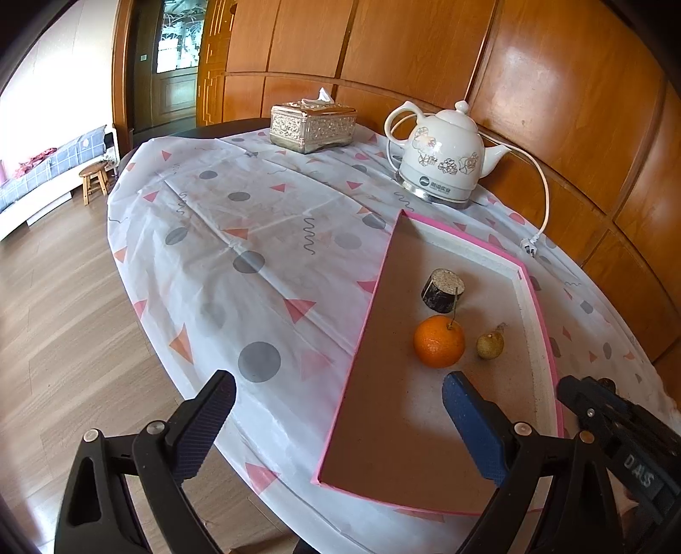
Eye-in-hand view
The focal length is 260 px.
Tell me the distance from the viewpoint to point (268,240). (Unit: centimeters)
About 26.1 cm from the camera.

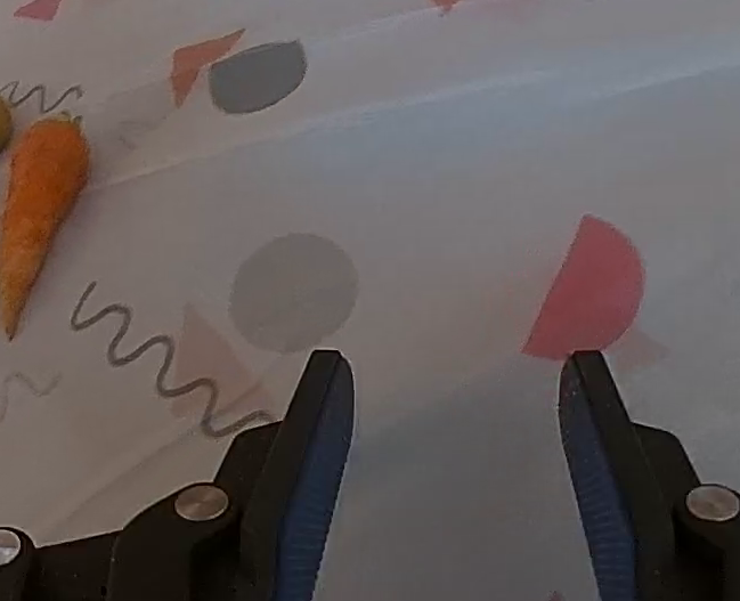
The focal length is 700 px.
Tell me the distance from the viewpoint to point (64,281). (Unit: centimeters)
About 17.6 cm from the camera.

